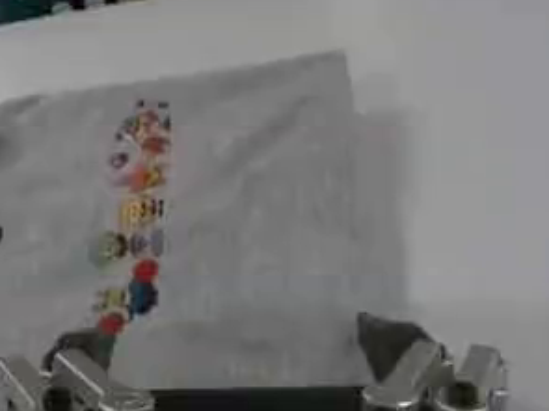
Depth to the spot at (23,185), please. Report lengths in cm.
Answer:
35.9 centimetres
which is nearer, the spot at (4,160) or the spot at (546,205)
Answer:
The spot at (546,205)
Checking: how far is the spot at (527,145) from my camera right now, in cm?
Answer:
32.8 centimetres
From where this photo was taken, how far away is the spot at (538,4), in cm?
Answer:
42.4 centimetres
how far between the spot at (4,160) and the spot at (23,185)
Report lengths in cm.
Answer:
2.8 centimetres
